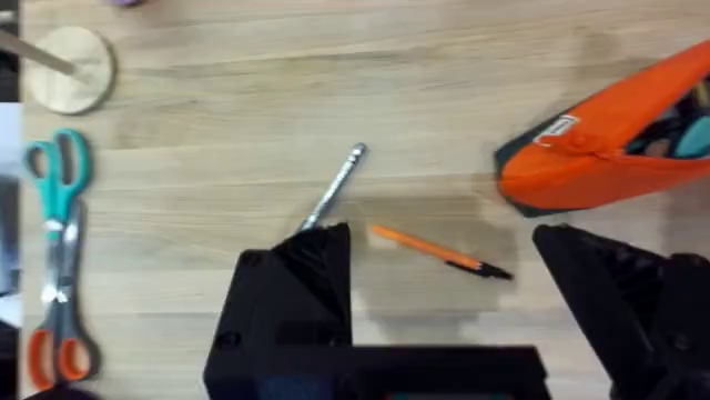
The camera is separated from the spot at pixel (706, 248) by three hundred ninety-two millimetres.
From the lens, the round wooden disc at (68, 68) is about four hundred fifty-four millimetres away.
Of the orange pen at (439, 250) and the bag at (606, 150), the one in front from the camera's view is the bag.
